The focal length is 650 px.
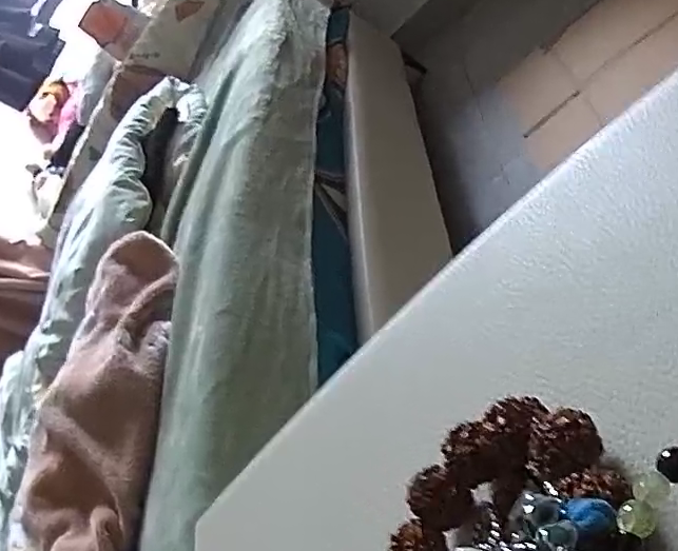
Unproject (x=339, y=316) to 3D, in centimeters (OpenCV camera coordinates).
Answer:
(0.0, 4.0, 63.7)

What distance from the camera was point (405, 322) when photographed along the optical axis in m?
0.251

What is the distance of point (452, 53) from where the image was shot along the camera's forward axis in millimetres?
1485

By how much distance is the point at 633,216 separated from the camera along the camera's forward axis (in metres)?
0.174

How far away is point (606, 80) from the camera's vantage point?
3.145ft

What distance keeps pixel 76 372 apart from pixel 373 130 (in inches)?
23.92

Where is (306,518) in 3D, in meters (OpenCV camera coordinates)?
(-0.016, 0.097, 0.254)

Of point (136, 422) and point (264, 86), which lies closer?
point (136, 422)

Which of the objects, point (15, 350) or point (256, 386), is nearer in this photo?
point (256, 386)

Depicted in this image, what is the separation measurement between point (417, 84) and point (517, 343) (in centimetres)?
138.6

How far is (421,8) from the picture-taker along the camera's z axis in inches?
62.67

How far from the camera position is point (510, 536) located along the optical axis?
0.142 m

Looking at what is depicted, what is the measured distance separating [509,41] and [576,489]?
1.317 m

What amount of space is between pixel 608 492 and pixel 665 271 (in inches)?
2.50

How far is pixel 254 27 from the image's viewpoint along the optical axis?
113.9 centimetres

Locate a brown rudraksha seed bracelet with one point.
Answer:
[509, 439]

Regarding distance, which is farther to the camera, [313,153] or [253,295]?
[313,153]

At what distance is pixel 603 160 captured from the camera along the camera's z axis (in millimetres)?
195
